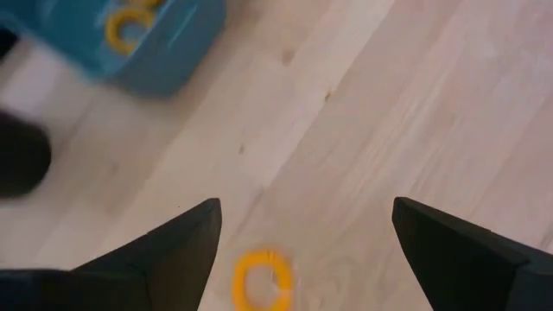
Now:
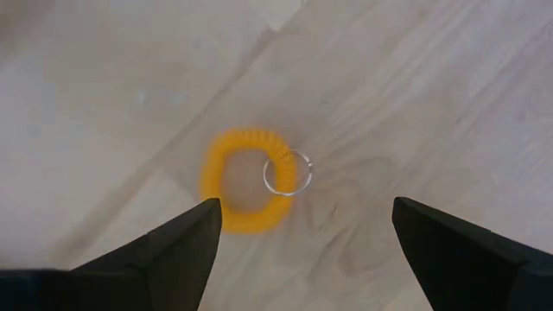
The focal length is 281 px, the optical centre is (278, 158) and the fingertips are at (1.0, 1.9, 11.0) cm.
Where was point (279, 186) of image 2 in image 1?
[281, 285]
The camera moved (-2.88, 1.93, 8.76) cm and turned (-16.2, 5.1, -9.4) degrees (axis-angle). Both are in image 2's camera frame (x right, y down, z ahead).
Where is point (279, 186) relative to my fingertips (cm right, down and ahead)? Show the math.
Match in image 1: (281, 285)
Lens distortion: small
Without the rotation = (281, 285) rotated by (16.2, -5.1, 9.4) degrees = (244, 196)
Disparity in x = 244 - 279 = -35 px
Pixels from centre = 244 - 278 = -34 px
Depth = (focal length * move right - pixels from centre * move ahead) / disparity = (281 * (-2.88) - (-34) * 8.76) / (-35) = (-809.28 - (-297.84)) / (-35) = -511.44 / (-35) = 14.6 cm
Right of the camera = (x - centre x) * depth / focal length = (279 - 278) * 14.6 / 281 = 0.1 cm
Down from the camera = (y - centre y) * depth / focal length = (186 - 158) * 14.6 / 281 = 1.5 cm
Offset = (right, down, depth) - fingertips = (0.1, 1.5, 14.6) - (1.0, 1.9, 11.0) = (-0.9, -0.4, 3.6) cm
Would the fingertips close on that exact spot? no
